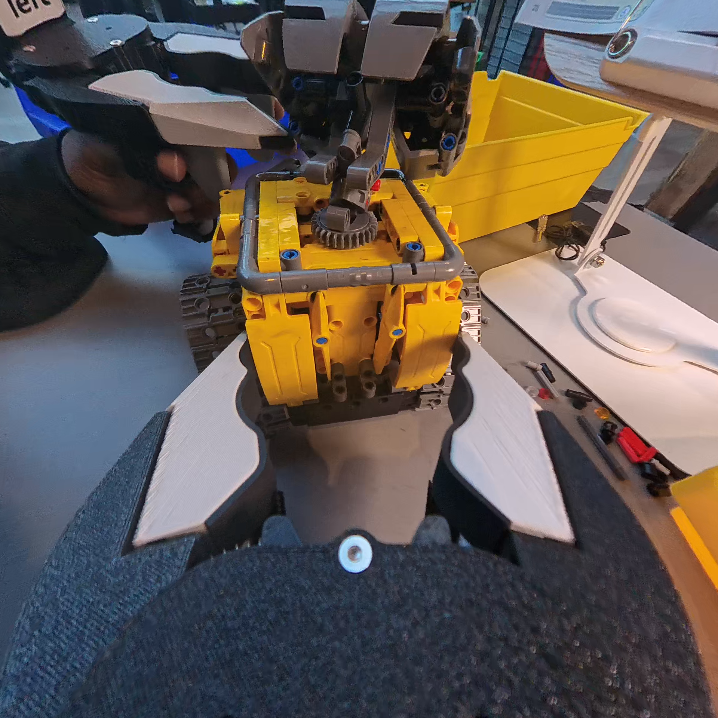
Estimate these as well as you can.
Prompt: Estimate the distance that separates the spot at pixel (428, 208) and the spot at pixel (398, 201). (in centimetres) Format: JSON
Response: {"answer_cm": 1.5}

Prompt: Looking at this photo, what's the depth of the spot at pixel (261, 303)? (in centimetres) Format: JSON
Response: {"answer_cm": 11.2}

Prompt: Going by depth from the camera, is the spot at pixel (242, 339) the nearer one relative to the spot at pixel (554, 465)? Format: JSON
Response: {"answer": false}

